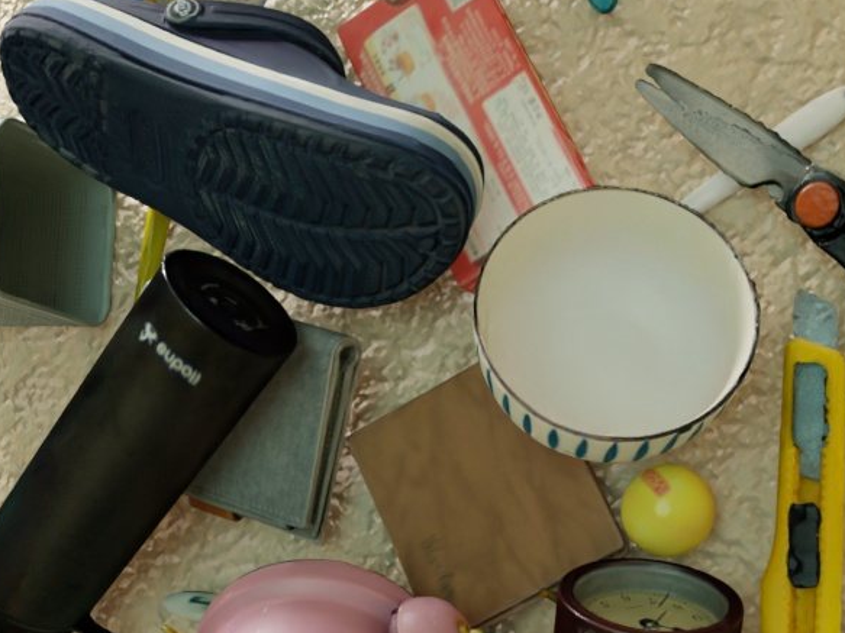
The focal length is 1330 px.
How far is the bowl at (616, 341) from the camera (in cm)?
56.4
